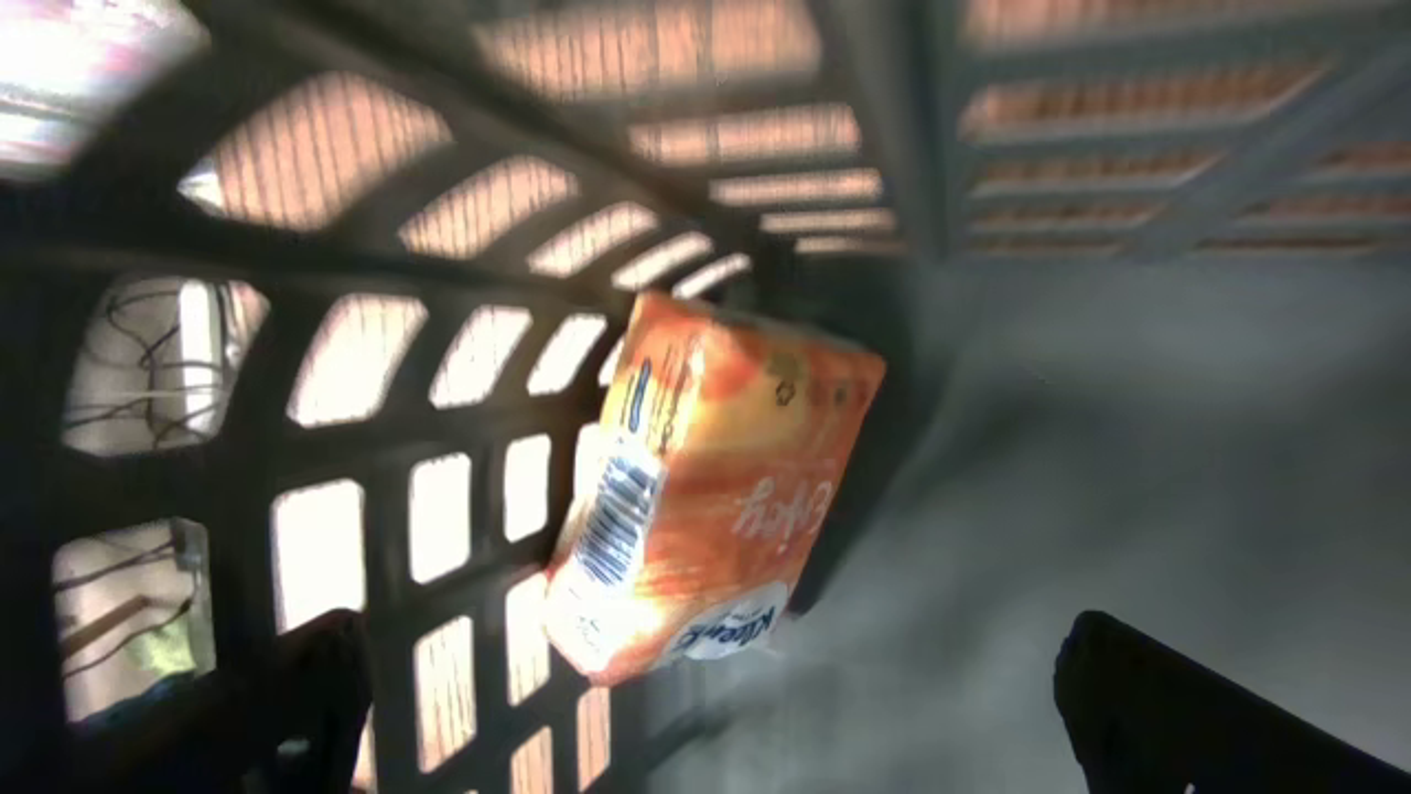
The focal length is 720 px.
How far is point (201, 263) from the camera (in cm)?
6.9
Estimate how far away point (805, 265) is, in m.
0.159
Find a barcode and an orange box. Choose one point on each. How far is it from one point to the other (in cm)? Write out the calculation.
Barcode: pixel (629, 486), depth ≈ 13.3 cm
Orange box: pixel (741, 393), depth ≈ 12.6 cm
Difference in the image plane ≈ 2.7 cm
Depth difference = 13.3 − 12.6 = 0.7 cm
Distance = √(difference in the image plane² + depth difference²) = √(2.7² + 0.7²) = 2.8 cm
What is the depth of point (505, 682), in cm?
14.5
